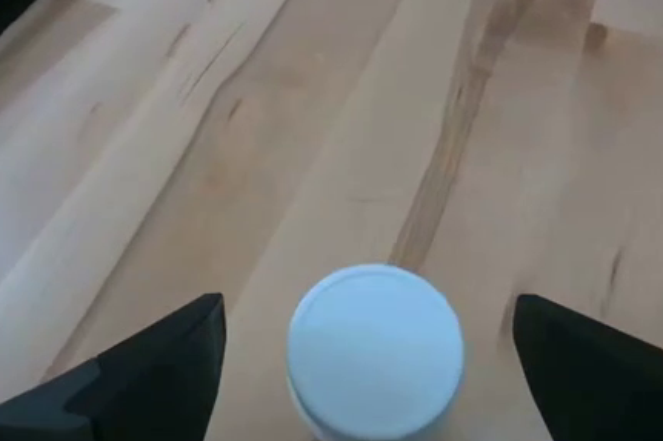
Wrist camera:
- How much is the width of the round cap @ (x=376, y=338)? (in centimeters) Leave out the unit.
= 3.5
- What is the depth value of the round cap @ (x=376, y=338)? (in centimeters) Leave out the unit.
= 10.3
